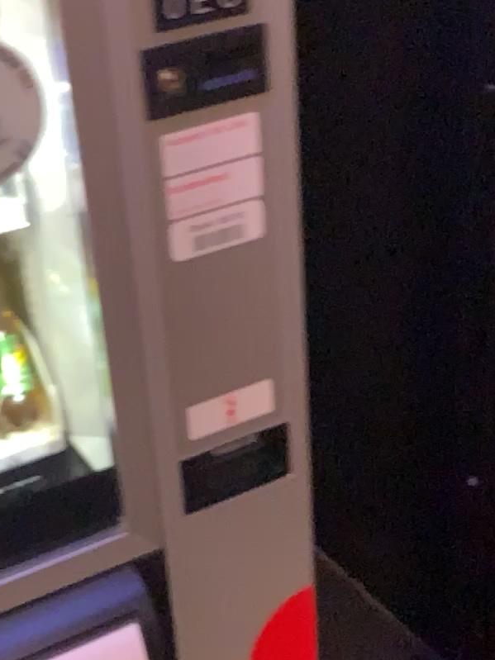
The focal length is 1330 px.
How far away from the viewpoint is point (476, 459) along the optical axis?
5.47 ft

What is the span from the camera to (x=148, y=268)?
1.22 m

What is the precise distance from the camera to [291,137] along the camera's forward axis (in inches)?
49.9

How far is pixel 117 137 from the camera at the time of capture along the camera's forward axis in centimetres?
114

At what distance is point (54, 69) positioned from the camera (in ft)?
3.72

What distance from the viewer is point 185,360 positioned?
1.28m

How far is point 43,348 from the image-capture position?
144cm

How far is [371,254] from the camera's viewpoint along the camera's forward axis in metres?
1.76

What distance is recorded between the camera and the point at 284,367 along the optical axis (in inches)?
53.2
